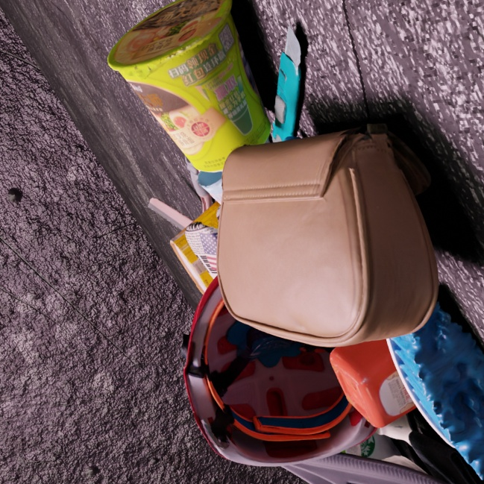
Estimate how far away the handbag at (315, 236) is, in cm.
49.6
